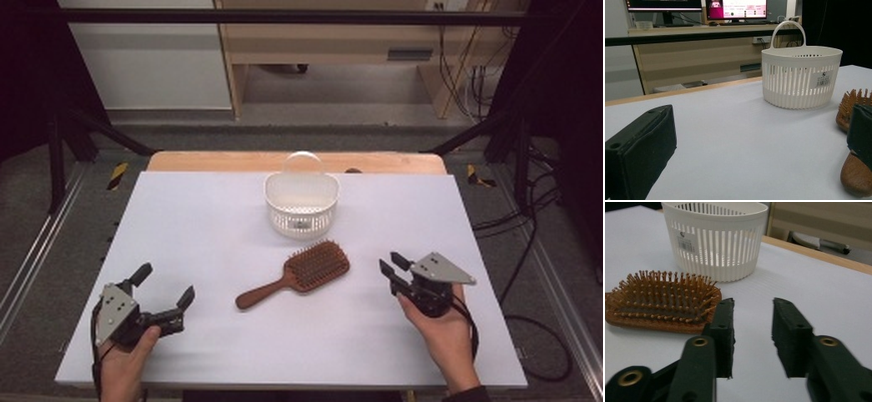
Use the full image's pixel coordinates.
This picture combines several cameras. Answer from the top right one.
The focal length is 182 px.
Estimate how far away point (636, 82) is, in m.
1.281
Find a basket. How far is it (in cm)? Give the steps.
Location: (801, 77)
Edges: (761, 56), (836, 75)
Apparent size = sqrt((836 - 761)^2 + (75 - 56)^2) = 77 px
Physical size ≈ 14.4 cm
Depth = focal length * physical size / apparent size = 182 * 14.4 / 77 = 34.0 cm
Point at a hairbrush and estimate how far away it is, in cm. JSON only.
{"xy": [845, 117], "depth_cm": 27.2}
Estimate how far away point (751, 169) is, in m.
0.211
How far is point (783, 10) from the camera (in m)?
3.013
